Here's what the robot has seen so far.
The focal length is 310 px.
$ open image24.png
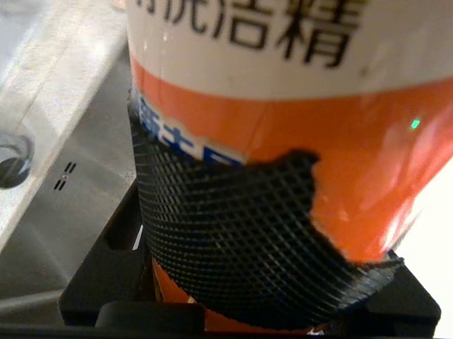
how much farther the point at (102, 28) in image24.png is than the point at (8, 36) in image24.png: 0.059 metres
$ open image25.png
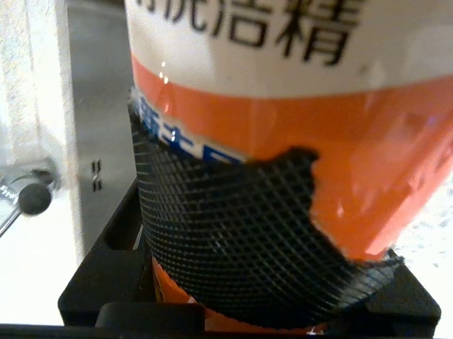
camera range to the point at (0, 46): 0.405 metres
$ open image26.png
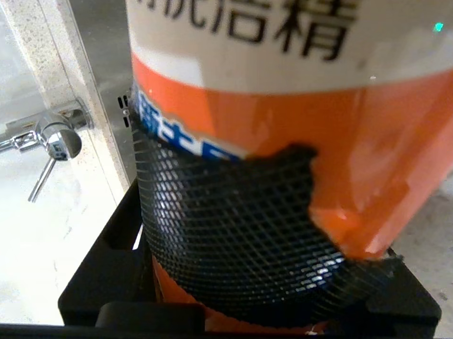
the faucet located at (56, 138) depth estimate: 0.381 metres
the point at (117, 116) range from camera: 0.449 metres
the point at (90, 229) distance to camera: 0.615 metres
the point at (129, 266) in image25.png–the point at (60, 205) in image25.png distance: 0.436 metres
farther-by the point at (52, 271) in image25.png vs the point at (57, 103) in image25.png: 0.099 metres
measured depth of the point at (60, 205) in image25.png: 0.453 metres
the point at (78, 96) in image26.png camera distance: 0.424 metres
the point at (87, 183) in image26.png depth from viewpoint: 0.567 metres
